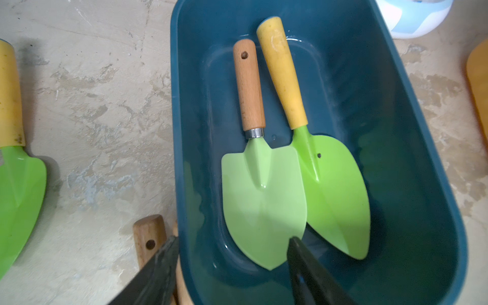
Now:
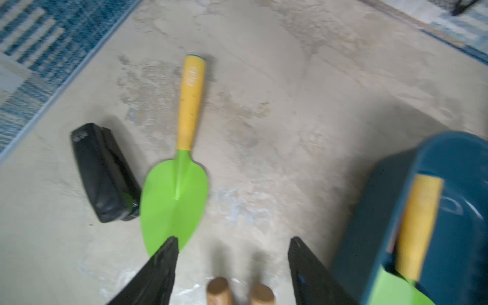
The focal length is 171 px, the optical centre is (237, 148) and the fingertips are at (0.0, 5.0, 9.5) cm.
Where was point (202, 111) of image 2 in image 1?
[34, 99]
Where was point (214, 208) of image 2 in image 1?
[66, 197]
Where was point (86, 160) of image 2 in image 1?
out of view
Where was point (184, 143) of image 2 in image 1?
[5, 138]
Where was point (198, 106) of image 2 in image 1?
[9, 93]
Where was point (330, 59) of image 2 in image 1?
out of view
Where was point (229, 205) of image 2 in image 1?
[84, 187]
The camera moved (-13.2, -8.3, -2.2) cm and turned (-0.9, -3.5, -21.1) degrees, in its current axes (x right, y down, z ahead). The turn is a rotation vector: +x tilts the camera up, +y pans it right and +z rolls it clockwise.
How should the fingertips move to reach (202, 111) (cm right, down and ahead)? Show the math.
Match in image 1: (34, 99)
Lens distortion: small
Corrected for the turn = (34, 99) rotated by (0.9, 3.5, 21.1) degrees = (85, 35)
Parallax in x = 85 - 202 = -117 px
Pixels from centre = 85 - 237 = -152 px
Depth = (focal length × move right - pixels from centre × move ahead) / parallax = (171 × (-13.2) - (-152) × (-2.2)) / (-117) = (-2257.2 - 334.4) / (-117) = -2591.6 / (-117) = 22.2 cm
Right of the camera ≈ -4.6 cm
Down from the camera ≈ -4.4 cm
From the fingertips = (right, down, depth) - fingertips = (-4.6, -4.4, 22.2) - (0.0, 5.0, 9.5) = (-4.6, -9.4, 12.7) cm
Between the fingers? no
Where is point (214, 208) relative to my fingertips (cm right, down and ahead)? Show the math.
Match in image 1: (66, 197)
Lens distortion: small
Corrected for the turn = (66, 197) rotated by (0.9, 3.5, 21.1) degrees = (81, 132)
Parallax in x = 81 - 214 = -133 px
Pixels from centre = 81 - 237 = -156 px
Depth = (focal length × move right - pixels from centre × move ahead) / parallax = (171 × (-13.2) - (-156) × (-2.2)) / (-133) = (-2257.2 - 343.2) / (-133) = -2600.4 / (-133) = 19.6 cm
Right of the camera ≈ -2.6 cm
Down from the camera ≈ 6.4 cm
From the fingertips = (right, down, depth) - fingertips = (-2.6, 6.4, 19.6) - (0.0, 5.0, 9.5) = (-2.6, 1.4, 10.1) cm
Between the fingers? no
